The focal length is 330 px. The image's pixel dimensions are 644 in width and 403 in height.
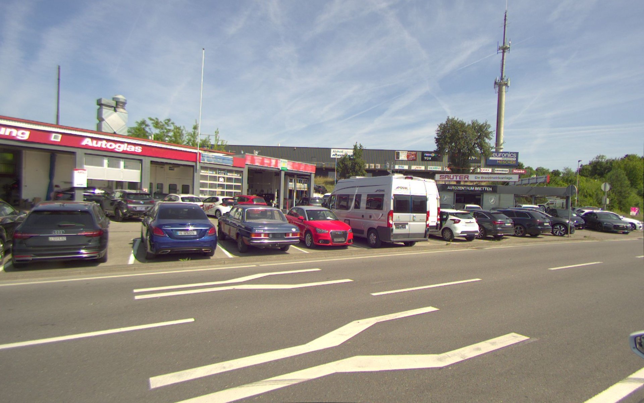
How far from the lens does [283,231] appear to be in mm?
10130

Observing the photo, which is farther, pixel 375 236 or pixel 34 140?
pixel 34 140

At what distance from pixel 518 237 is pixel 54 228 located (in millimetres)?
17697

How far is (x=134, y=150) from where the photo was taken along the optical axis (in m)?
21.8

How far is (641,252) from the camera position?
12414mm

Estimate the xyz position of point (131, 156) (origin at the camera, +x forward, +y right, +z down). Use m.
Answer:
(21.94, -12.81, -3.04)

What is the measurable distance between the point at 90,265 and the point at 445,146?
6443 centimetres

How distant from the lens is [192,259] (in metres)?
8.23

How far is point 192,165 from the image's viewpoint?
2534cm

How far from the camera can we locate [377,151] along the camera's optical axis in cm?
7975

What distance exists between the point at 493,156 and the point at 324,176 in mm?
40140

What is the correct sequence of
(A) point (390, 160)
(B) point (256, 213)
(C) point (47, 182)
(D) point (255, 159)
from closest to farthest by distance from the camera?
(B) point (256, 213) < (C) point (47, 182) < (D) point (255, 159) < (A) point (390, 160)

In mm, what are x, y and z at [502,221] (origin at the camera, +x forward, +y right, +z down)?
(16634, 8974, 867)

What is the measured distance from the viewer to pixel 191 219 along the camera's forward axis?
8.63m

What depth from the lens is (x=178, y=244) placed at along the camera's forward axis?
8454 millimetres

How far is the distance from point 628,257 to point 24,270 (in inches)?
652

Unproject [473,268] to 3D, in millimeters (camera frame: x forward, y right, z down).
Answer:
(8240, 3711, 1545)

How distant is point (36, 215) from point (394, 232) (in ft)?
33.2

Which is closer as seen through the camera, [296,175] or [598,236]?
[598,236]

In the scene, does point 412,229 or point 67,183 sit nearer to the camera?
point 412,229

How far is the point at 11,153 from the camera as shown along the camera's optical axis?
30.3 metres

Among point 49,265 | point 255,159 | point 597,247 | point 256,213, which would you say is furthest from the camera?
point 255,159

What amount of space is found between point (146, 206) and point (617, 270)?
1962 cm
